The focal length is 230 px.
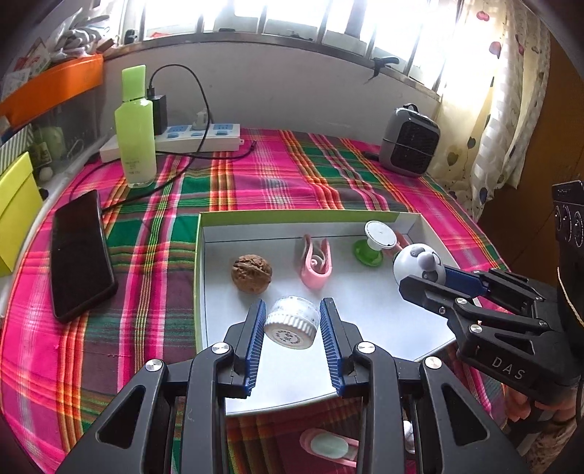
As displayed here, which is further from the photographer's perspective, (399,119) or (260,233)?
(399,119)

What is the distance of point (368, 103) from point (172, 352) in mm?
654

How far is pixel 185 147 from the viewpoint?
296mm

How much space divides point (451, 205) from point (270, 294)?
419 mm

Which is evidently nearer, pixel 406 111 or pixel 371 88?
pixel 406 111

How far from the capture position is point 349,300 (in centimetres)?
18.0

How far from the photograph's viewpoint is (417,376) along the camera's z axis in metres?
0.061

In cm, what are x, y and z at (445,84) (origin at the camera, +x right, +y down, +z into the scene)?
(48.7, -52.1, 44.5)

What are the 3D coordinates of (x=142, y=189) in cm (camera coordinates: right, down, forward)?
(-18.7, -7.3, 23.1)

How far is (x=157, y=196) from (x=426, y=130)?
45.2cm

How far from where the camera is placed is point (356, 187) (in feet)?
1.039

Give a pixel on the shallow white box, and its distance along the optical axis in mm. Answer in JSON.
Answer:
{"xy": [310, 216], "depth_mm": 199}

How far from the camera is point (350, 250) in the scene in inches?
8.62

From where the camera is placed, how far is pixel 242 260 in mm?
160

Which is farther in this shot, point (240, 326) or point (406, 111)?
point (406, 111)

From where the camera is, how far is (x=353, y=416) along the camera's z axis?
11.7 centimetres

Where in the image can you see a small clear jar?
(292, 322)

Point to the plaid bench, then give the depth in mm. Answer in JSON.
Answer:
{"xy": [328, 175], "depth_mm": 324}

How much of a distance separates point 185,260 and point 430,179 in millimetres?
530

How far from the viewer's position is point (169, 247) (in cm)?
18.0
